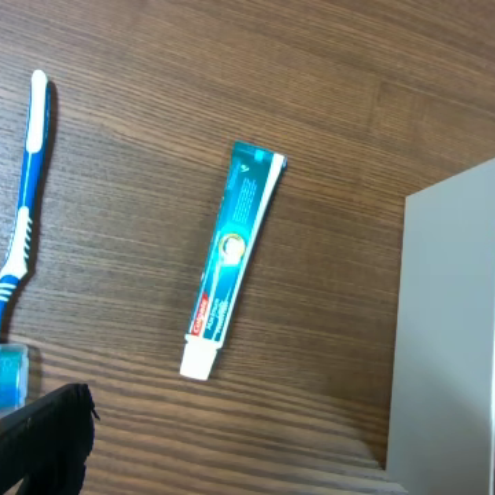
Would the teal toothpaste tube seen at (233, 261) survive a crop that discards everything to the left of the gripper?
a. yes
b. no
b.

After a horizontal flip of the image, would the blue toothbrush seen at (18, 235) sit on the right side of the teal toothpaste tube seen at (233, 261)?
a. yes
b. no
a.

